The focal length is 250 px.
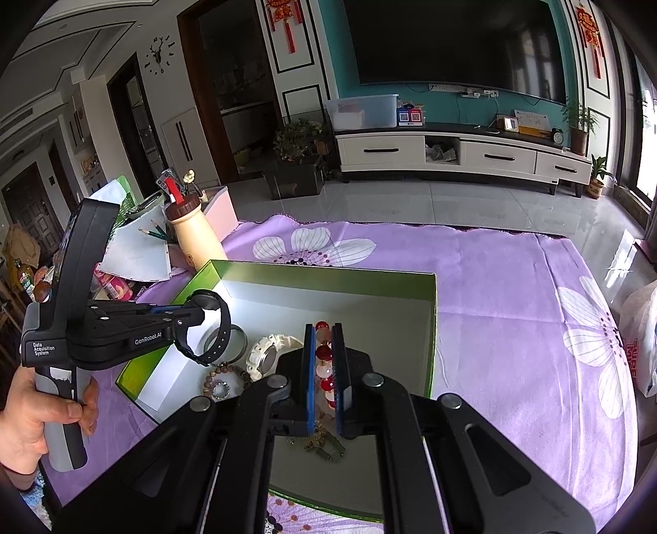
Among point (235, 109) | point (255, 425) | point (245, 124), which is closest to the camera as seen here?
point (255, 425)

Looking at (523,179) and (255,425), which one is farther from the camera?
(523,179)

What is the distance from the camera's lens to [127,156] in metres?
2.58

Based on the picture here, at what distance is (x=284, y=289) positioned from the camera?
29.8 centimetres

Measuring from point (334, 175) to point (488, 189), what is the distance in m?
1.14

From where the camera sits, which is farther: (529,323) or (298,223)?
(298,223)

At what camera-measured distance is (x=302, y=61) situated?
4.845 feet

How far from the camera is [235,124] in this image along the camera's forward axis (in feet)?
8.71

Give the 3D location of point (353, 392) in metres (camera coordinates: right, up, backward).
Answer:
(0.009, -0.040, -0.074)

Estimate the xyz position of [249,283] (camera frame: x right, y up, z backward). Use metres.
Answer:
(-0.096, -0.021, -0.312)

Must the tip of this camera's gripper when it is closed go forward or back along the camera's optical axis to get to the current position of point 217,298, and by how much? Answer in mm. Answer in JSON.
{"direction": "forward", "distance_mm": 89}

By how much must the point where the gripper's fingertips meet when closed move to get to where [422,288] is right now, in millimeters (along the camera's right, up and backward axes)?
(93, 16, -101)

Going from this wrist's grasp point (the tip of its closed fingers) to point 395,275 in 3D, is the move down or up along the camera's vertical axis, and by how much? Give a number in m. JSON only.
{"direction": "up", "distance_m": 0.029}

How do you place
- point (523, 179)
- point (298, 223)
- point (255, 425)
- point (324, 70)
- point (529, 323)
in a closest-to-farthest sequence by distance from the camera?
point (255, 425), point (529, 323), point (298, 223), point (523, 179), point (324, 70)

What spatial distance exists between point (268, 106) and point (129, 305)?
12.796ft

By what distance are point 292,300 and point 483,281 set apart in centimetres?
25.1

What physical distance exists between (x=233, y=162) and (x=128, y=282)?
8.318ft

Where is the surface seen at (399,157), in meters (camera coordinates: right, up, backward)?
(0.502, 0.736, -1.544)

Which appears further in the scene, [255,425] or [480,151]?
[480,151]

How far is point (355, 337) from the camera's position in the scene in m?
0.27

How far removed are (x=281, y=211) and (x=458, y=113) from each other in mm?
1514

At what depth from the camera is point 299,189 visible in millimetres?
1736

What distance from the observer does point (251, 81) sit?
2.96 metres

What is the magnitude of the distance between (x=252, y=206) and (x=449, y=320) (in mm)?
1806

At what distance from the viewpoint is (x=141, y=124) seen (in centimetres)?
253.1

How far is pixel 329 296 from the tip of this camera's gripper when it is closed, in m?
0.15

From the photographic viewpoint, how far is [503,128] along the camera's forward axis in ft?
4.24
